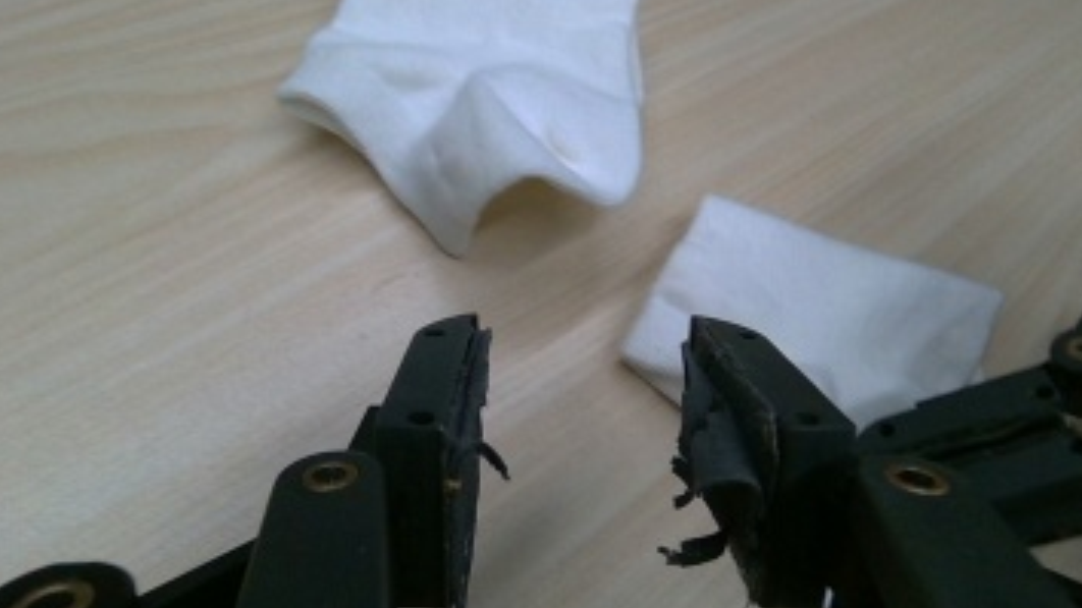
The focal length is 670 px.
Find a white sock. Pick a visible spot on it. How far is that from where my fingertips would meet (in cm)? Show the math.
Where the fingertips would meet: pixel (585, 383), depth ~ 11.4 cm
White sock: pixel (469, 71), depth ~ 17.0 cm
Forward = object depth - fingertip depth = 17.0 - 11.4 = 5.6 cm
Right of the fingertips ~ -2.5 cm
Down from the fingertips ~ -7.6 cm
Distance = sqrt(forward**2 + right**2 + down**2) = sqrt(5.6**2 + (-2.5)**2 + (-7.6)**2) = 9.8 cm
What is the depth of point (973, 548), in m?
0.058
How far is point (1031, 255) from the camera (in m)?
0.207
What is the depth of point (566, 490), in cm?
14.0
